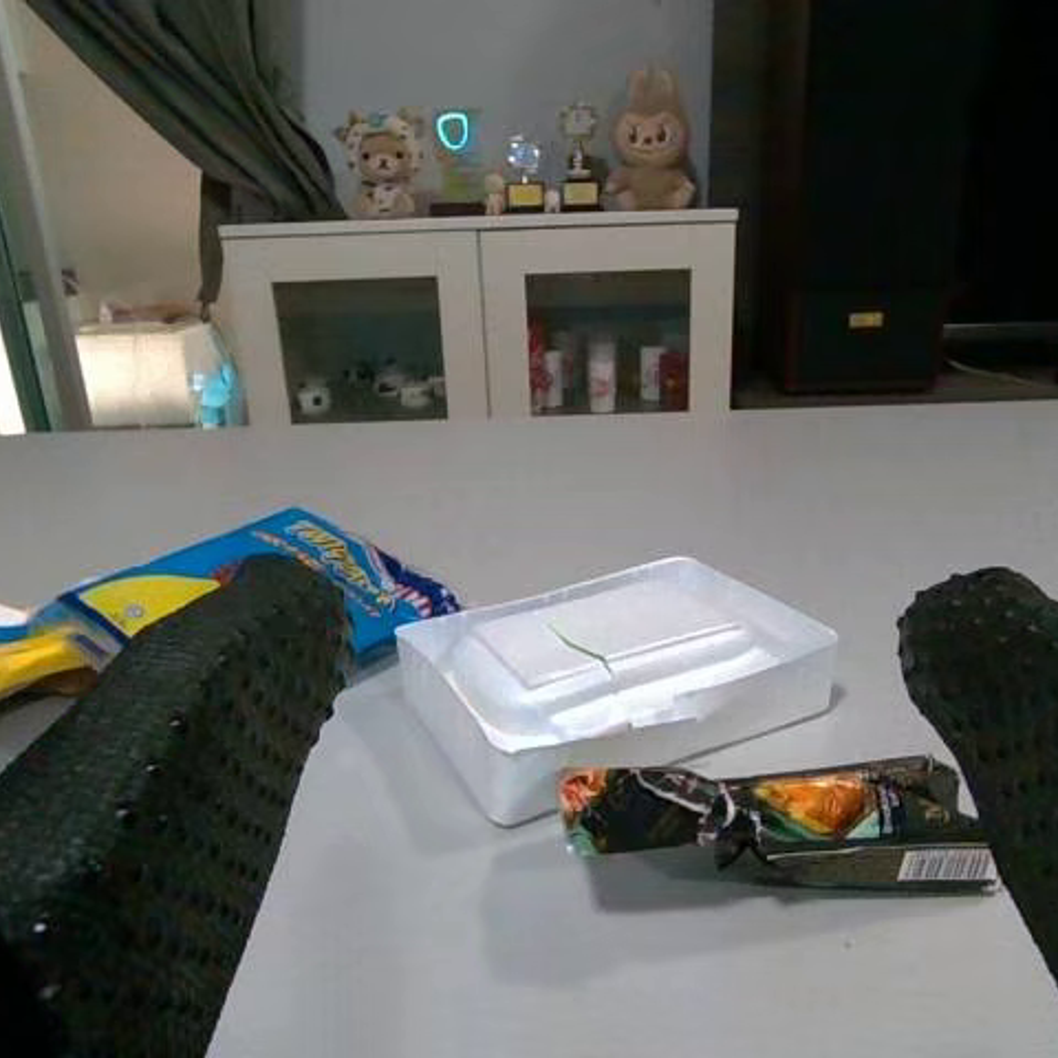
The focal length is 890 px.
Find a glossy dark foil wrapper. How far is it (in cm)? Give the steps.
Position in the image: (779, 812)
Edge pixels: (778, 774), (778, 880)
Apparent span = 880 - 774 = 106 px
True span ≈ 2.8 cm
Depth = focal length * true span / apparent span = 890 * 2.8 / 106 = 23.5 cm
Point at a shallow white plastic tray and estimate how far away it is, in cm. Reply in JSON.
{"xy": [620, 662], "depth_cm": 32.5}
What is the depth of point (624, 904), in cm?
25.1
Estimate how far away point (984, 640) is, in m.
0.090
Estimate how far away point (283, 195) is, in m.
1.459
